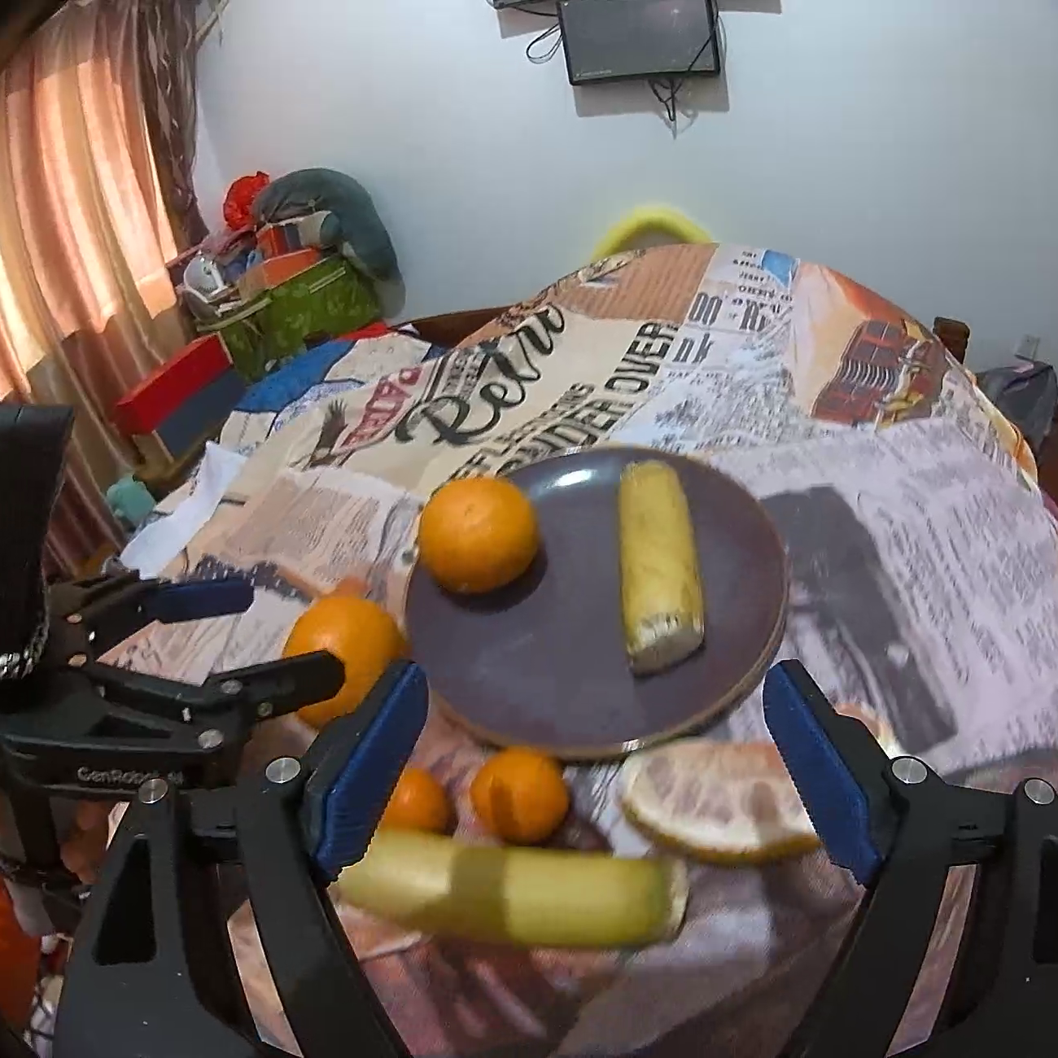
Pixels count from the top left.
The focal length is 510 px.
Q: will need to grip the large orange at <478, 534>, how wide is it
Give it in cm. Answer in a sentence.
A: I'd estimate 6cm.
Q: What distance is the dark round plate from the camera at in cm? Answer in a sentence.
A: It's about 23cm away.
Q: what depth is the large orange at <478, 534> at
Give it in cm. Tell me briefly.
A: 24cm or so.
